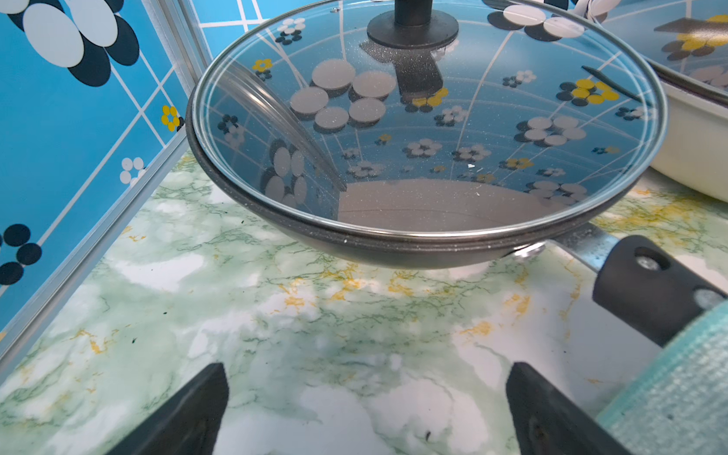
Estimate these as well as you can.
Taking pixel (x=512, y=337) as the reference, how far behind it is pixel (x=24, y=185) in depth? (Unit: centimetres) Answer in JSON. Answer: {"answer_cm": 5.7}
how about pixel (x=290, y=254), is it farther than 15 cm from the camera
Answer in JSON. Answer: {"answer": true}
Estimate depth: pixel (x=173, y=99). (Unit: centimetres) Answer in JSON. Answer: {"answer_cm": 38.3}
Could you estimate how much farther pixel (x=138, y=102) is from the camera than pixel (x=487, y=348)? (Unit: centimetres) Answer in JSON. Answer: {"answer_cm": 15.6}
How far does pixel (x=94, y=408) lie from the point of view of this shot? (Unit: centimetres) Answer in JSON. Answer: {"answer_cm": 16.7}
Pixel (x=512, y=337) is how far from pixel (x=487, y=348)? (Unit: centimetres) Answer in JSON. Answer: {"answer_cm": 1.7}
